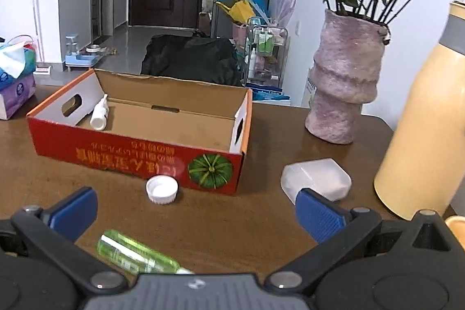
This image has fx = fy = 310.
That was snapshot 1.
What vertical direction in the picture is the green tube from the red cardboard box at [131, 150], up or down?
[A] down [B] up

A

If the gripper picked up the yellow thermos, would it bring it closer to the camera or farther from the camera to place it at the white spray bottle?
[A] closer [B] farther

B

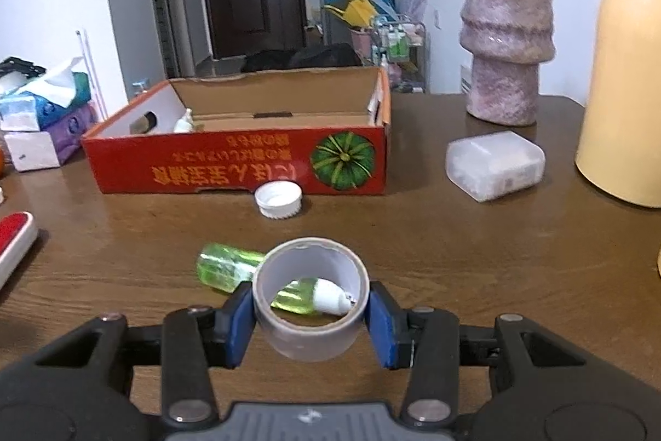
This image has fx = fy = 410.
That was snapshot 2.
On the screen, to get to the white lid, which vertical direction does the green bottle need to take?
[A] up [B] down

A

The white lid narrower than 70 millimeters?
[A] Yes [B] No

A

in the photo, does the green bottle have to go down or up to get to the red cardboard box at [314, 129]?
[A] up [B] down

A

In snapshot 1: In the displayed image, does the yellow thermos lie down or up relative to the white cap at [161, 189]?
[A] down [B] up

B

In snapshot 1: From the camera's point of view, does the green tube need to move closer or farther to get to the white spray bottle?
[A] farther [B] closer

A

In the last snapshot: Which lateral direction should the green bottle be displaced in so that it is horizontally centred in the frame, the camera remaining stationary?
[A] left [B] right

B

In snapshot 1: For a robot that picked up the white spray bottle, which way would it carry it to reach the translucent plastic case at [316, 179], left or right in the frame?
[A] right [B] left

A

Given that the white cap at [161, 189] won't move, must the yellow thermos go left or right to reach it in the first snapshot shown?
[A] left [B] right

A

